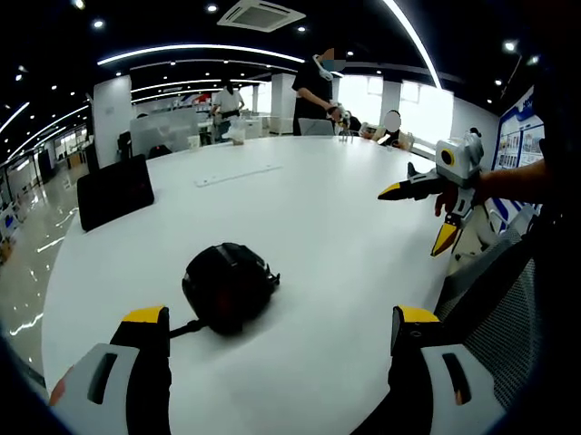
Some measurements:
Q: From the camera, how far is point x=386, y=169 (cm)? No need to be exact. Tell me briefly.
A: The camera is 81 centimeters from point x=386, y=169.
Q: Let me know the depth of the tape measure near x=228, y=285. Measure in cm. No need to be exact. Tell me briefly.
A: Roughly 15 centimeters from the viewpoint.
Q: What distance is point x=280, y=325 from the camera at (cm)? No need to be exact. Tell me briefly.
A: 20 centimeters from the camera.
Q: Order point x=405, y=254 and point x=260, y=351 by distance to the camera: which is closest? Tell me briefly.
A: Point x=260, y=351 is nearer the lens.
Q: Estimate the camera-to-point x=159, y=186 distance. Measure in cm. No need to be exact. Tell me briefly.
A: 51 centimeters, roughly.
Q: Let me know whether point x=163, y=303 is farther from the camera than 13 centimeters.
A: Yes.
